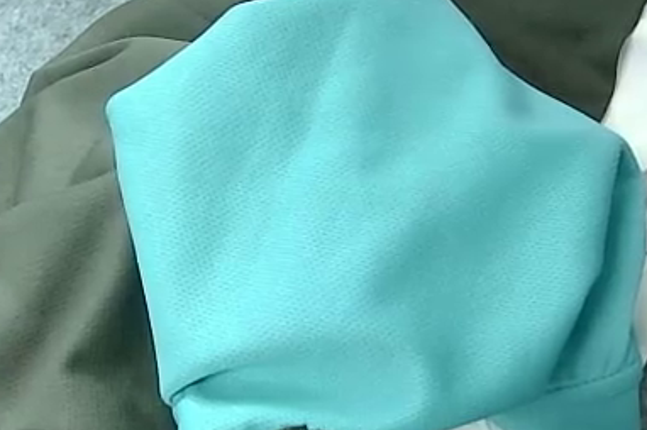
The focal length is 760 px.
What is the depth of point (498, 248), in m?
0.209
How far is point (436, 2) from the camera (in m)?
0.241
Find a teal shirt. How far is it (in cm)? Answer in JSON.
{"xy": [390, 239], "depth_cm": 20.6}
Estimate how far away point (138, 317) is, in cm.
23.5
